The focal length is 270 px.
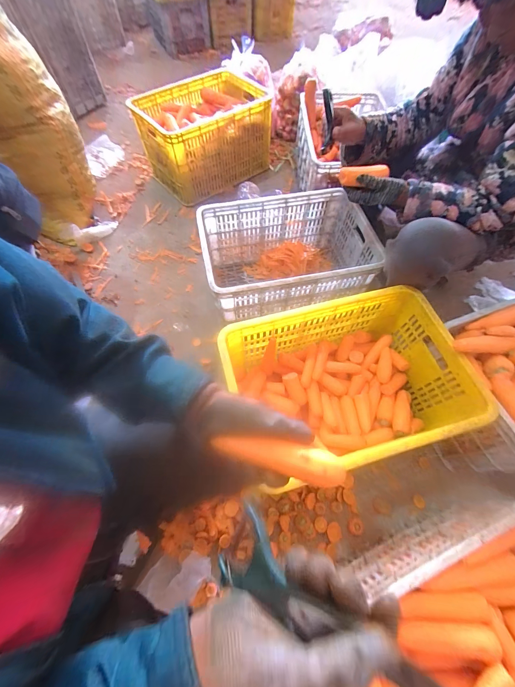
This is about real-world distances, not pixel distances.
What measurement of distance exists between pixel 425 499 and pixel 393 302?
0.561 m

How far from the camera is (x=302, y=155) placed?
1217 mm

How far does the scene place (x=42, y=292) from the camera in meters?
0.237

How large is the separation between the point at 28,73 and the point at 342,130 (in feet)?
3.616

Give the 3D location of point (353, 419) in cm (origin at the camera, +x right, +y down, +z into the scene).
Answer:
(25.5, 20.1, 71.1)

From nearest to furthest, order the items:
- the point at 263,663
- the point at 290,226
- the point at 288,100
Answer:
1. the point at 263,663
2. the point at 290,226
3. the point at 288,100

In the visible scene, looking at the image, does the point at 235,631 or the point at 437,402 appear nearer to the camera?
the point at 235,631

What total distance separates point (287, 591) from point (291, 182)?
1662 mm

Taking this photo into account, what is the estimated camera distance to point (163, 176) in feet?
4.508

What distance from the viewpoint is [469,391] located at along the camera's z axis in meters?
0.619

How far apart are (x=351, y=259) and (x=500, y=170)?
46.2 cm

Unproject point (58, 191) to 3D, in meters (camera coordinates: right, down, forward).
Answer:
(-0.843, -0.642, 1.134)

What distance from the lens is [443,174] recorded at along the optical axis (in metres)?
0.767

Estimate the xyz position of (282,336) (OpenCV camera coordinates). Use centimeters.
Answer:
(7.1, -1.9, 74.6)

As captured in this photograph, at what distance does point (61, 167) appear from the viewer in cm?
109.2

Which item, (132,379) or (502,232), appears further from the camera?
(502,232)

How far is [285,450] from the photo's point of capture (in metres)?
0.285

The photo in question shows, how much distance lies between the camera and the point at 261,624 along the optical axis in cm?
17.6

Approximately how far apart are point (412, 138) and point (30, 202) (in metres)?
1.105

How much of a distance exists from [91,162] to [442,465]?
2.243 meters

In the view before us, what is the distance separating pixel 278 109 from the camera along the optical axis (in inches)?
61.40

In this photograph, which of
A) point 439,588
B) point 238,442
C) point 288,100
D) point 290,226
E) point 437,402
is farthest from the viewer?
point 288,100

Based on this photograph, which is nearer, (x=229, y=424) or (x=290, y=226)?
(x=229, y=424)
